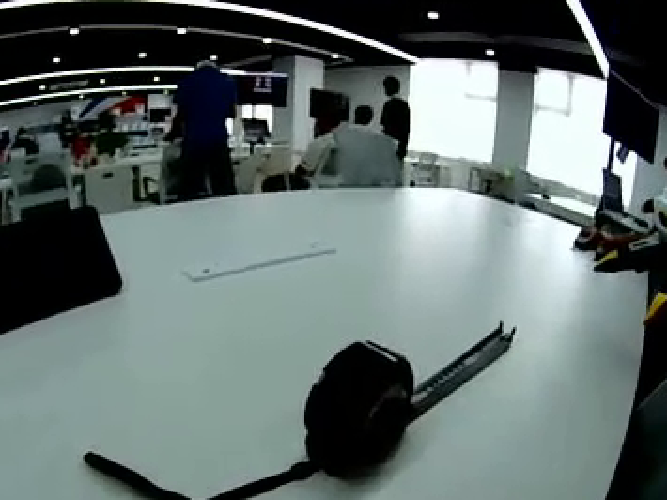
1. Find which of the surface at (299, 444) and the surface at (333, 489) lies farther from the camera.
Farther: the surface at (299, 444)
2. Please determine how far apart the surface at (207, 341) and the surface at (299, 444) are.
Approximately 0.183m.
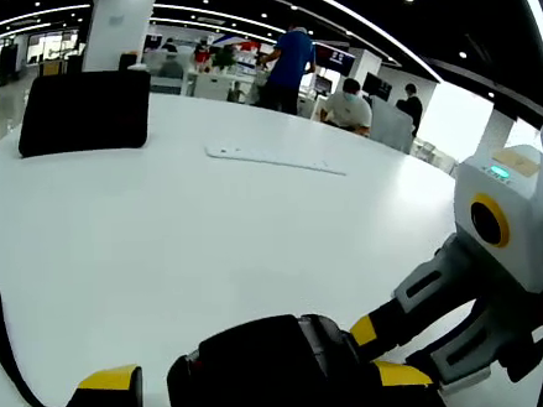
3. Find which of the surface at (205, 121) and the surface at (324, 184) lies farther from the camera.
Farther: the surface at (205, 121)
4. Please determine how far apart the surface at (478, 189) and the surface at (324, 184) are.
Approximately 0.359m.
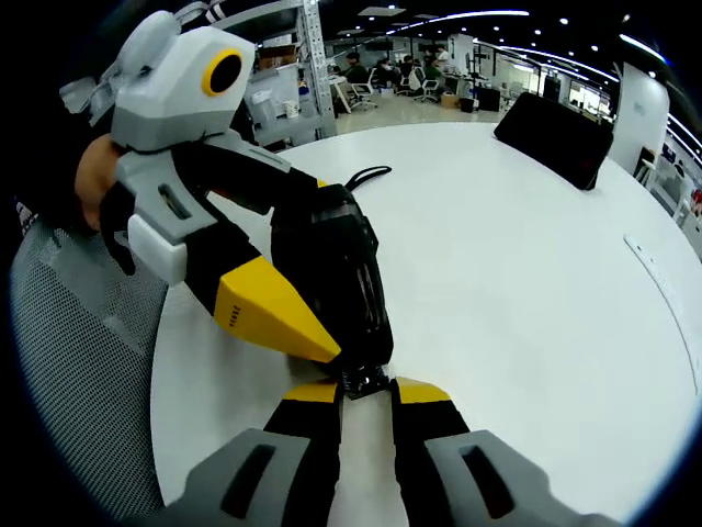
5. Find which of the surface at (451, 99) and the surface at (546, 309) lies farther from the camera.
Farther: the surface at (451, 99)
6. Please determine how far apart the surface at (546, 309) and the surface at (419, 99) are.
Approximately 5.115m.
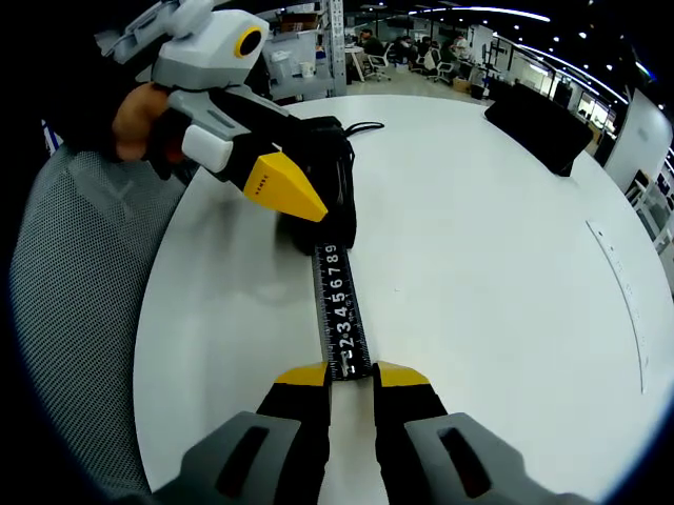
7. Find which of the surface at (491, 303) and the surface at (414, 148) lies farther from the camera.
Farther: the surface at (414, 148)
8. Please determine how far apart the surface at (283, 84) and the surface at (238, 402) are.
Approximately 1.123m.
